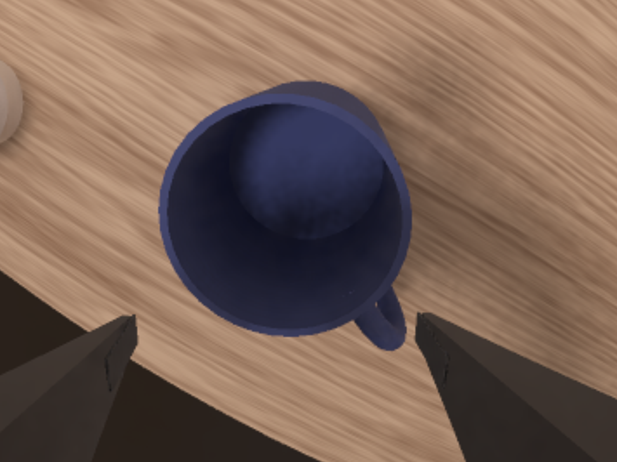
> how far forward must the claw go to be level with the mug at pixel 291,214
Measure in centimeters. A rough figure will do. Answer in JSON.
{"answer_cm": 13}
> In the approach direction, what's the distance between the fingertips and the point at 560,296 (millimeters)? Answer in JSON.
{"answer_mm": 115}
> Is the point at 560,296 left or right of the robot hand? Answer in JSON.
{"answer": "right"}
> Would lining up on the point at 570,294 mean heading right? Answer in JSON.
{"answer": true}
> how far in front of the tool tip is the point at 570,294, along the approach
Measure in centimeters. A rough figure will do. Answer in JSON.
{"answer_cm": 11}
